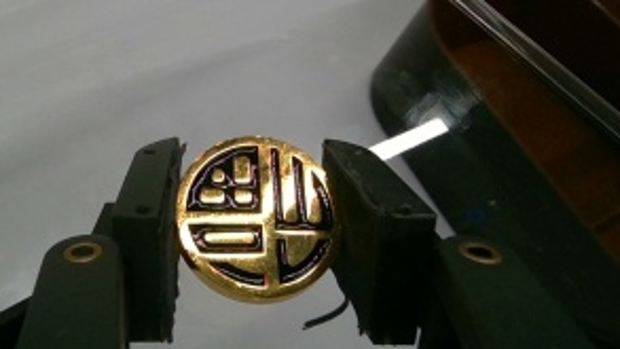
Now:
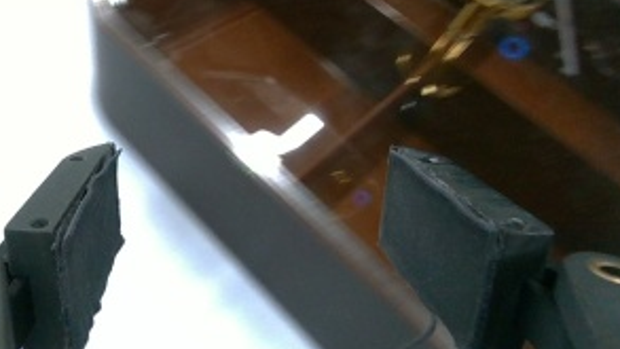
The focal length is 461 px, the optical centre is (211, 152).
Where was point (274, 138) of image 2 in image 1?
hidden
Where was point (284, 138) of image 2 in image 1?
hidden
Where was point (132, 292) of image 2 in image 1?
hidden
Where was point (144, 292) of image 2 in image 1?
hidden
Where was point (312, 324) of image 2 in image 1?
out of view
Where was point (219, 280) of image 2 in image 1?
hidden
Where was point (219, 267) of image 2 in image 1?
hidden
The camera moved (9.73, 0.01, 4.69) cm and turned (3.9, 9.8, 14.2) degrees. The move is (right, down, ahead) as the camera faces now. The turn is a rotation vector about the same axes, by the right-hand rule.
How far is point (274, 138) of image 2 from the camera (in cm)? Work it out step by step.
Same point in image 1: hidden, so can't triangulate
Depth by eye ≈ 23.2 cm
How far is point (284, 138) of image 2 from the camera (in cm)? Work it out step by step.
Same point in image 1: hidden, so can't triangulate
Depth by eye ≈ 23.3 cm
